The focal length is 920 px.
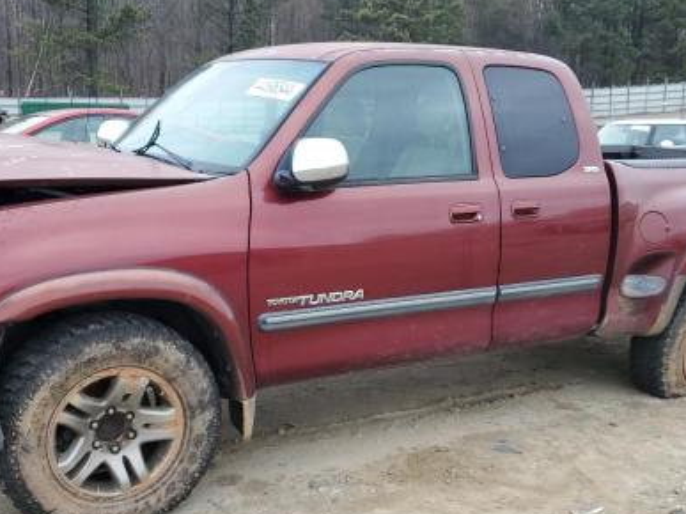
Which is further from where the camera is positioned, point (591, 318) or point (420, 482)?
point (591, 318)

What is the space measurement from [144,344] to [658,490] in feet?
7.75

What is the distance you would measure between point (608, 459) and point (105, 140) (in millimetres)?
3061

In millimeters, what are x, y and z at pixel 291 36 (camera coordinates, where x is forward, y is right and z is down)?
(66141, -3634, -15510)

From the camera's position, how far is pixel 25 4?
207 ft

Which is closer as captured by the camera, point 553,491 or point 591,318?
point 553,491

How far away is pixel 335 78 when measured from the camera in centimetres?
405

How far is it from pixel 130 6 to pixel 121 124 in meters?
43.5

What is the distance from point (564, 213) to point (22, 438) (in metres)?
2.76

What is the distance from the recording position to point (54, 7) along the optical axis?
151ft

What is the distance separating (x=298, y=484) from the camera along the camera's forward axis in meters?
4.07

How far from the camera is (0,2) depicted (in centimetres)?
6258

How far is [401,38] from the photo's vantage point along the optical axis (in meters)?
53.4

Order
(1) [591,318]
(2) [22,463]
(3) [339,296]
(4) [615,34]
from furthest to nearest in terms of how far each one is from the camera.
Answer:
(4) [615,34] > (1) [591,318] > (3) [339,296] > (2) [22,463]

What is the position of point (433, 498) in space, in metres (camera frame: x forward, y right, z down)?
(3.93, 0.39, 1.04)

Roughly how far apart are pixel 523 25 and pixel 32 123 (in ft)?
207

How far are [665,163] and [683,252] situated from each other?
0.51 metres

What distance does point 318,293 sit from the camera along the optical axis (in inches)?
153

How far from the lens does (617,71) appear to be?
62412mm

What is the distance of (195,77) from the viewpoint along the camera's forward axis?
482 centimetres

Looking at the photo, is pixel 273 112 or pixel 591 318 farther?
pixel 591 318

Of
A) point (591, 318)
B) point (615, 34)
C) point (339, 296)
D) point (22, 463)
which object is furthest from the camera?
point (615, 34)

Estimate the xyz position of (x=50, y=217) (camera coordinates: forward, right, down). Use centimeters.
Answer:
(329, -104, -14)
